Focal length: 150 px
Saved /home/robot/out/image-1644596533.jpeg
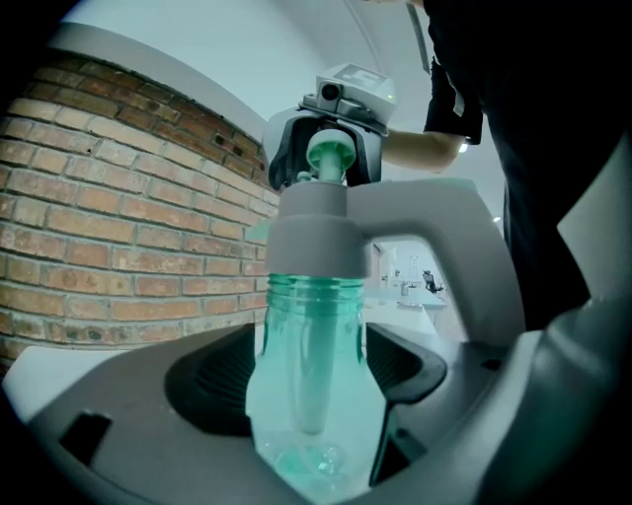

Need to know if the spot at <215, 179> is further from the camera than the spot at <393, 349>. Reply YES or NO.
YES
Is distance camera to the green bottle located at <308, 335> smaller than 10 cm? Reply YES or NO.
YES
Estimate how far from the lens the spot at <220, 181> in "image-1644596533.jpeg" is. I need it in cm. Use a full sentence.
From where the picture was taken, the spot at <220, 181> in "image-1644596533.jpeg" is about 39.9 cm away.
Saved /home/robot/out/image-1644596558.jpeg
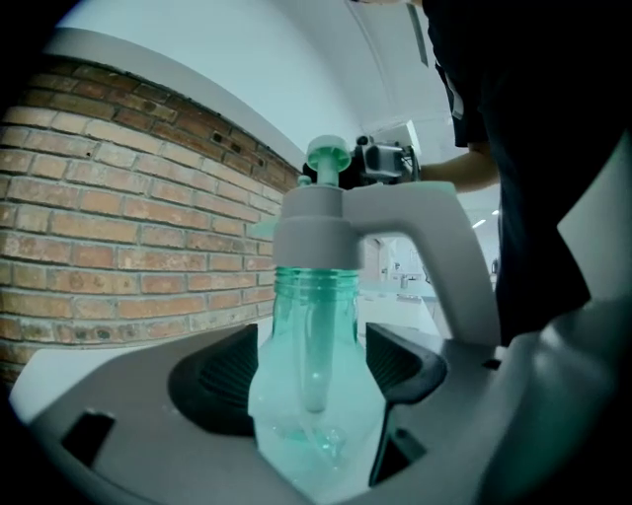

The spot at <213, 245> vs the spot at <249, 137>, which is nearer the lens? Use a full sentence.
Of the spot at <213, 245> and the spot at <249, 137>, nearest the camera position is the spot at <213, 245>.
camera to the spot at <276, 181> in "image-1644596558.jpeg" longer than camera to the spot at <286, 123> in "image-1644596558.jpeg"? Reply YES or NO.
YES
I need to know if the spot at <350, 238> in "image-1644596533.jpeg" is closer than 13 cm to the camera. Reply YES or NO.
YES
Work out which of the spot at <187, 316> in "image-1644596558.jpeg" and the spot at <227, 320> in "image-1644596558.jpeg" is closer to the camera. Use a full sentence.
The spot at <187, 316> in "image-1644596558.jpeg" and the spot at <227, 320> in "image-1644596558.jpeg" differ in depth, and the closer of them is the spot at <187, 316> in "image-1644596558.jpeg".
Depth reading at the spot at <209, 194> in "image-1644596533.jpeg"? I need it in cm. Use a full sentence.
The depth of the spot at <209, 194> in "image-1644596533.jpeg" is 37.4 cm.
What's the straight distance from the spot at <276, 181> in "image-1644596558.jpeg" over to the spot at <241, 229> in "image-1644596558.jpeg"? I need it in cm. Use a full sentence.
The segment joining the spot at <276, 181> in "image-1644596558.jpeg" and the spot at <241, 229> in "image-1644596558.jpeg" has a length of 28.0 cm.
